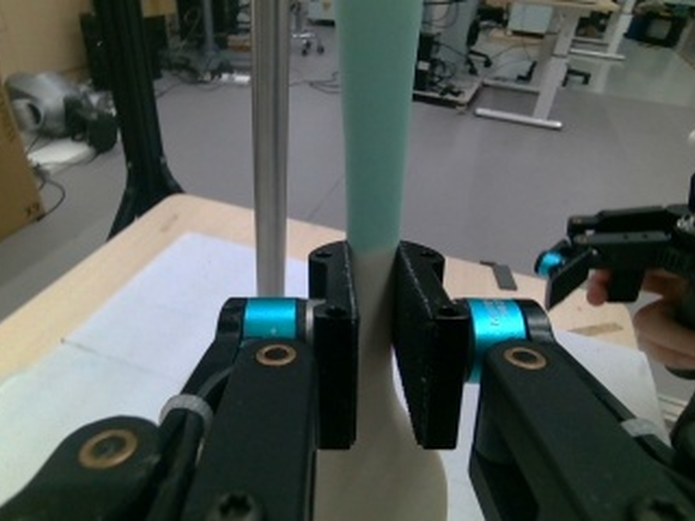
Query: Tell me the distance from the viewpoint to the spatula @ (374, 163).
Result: 8.3 cm
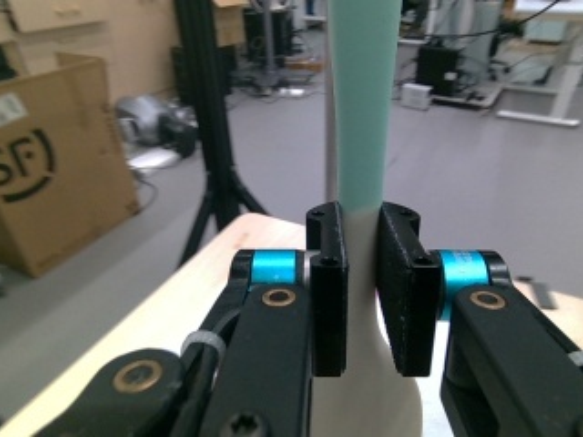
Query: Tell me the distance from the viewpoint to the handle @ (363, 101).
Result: 8.0 cm
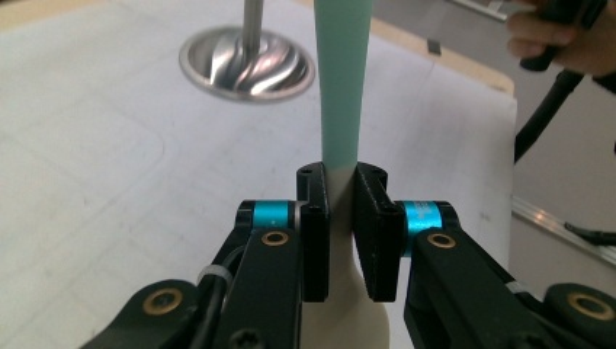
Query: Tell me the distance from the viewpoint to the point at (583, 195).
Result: 143.4 cm
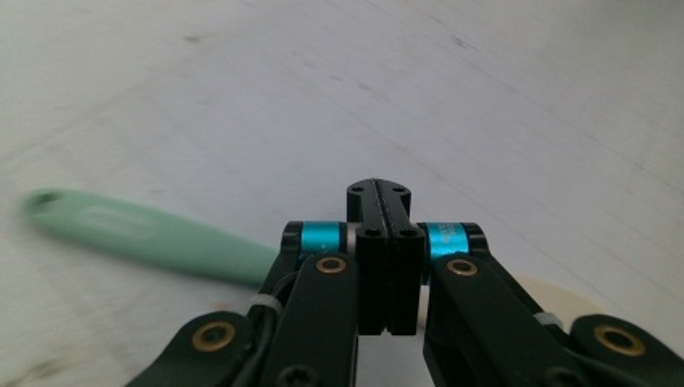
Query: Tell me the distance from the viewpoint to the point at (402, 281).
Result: 7.7 cm
